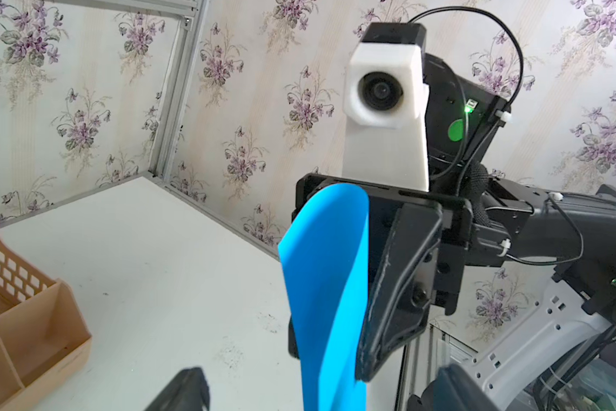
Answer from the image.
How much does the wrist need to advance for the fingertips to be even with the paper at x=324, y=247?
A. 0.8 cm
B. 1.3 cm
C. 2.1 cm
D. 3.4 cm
D.
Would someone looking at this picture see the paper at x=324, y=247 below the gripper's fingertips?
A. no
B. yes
A.
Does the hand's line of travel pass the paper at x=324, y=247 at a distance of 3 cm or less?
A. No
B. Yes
B.
